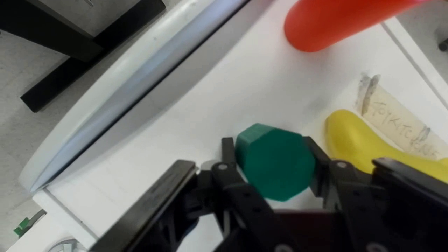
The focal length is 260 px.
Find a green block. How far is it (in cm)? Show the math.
Pixel: (279, 164)
Edge pixels: (254, 123), (296, 195)
Size in the image = √((296 − 254)² + (195 − 123)²) = 83 px
True size ≈ 4.9 cm
Distance = focal length × true size / size in the image = 260 × 4.9 / 83 = 15.3 cm
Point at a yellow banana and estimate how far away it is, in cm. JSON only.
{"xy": [364, 143], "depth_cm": 15.8}
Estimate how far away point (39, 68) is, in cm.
95.4
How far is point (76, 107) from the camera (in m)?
0.120
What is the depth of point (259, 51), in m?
0.174
